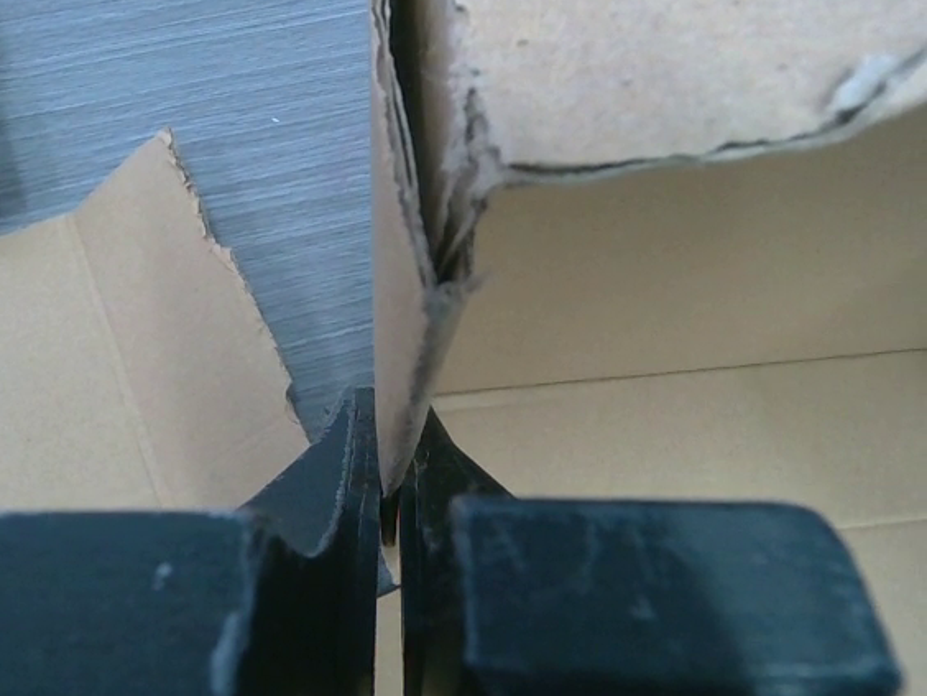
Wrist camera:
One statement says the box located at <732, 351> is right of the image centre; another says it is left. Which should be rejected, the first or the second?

the second

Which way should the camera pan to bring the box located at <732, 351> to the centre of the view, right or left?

right

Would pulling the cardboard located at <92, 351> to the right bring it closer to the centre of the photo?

yes

